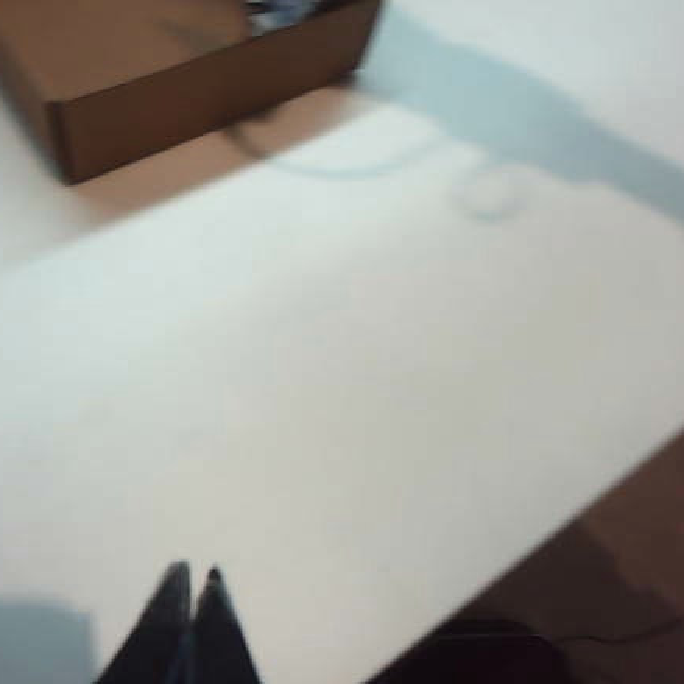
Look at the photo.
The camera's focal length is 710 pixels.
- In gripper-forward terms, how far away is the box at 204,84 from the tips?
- 32.2 centimetres
